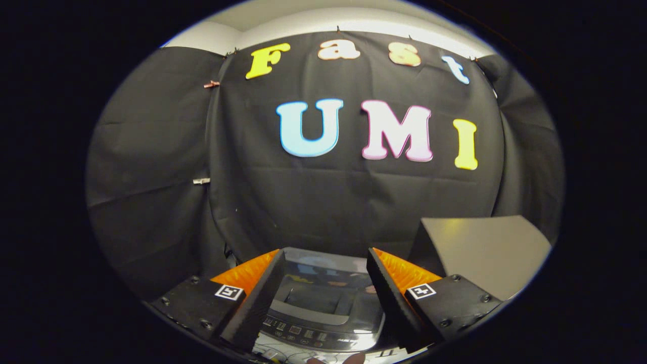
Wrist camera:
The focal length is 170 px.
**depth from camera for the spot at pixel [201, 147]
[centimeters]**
58.6

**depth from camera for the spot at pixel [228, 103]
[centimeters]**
56.4

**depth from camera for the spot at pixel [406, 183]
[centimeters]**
50.3

